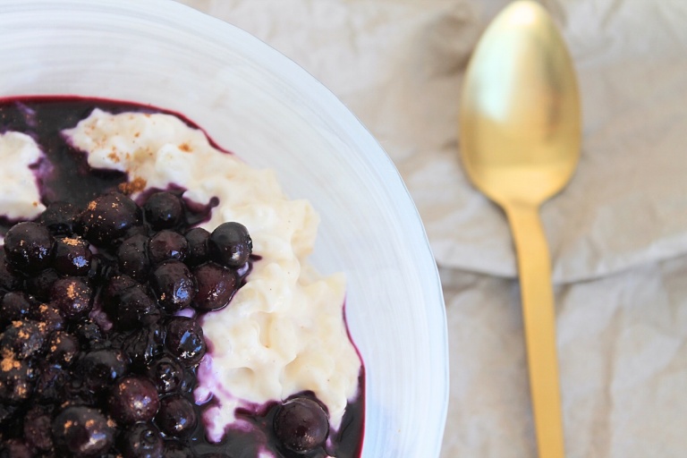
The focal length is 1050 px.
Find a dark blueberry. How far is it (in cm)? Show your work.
Position in the image: (109, 218)
Edge pixels: (83, 232), (136, 205)
Size in the image = sqrt((136 - 83)**2 + (232 - 205)**2) = 59 px
Actual size ~ 1.4 cm
Depth = focal length * actual size / size in the image = 1050 * 1.4 / 59 = 24.9 cm
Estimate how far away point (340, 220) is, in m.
0.293
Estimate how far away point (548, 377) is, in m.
0.326
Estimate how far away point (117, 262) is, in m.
0.255
